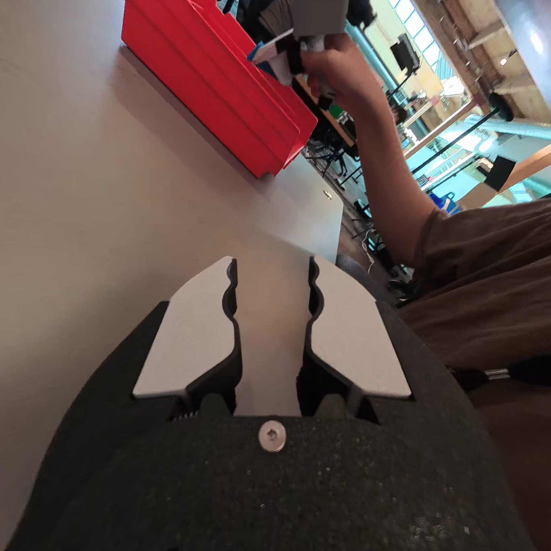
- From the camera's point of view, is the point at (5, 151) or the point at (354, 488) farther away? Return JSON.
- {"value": "point at (5, 151)"}
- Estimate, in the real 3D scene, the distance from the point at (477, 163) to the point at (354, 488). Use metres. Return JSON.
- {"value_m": 3.18}
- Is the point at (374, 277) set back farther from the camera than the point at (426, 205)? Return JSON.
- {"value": true}
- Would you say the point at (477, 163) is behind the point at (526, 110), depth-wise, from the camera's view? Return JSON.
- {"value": false}
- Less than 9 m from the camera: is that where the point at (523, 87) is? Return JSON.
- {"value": true}
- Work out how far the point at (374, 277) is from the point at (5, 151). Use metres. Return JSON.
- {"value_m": 2.81}
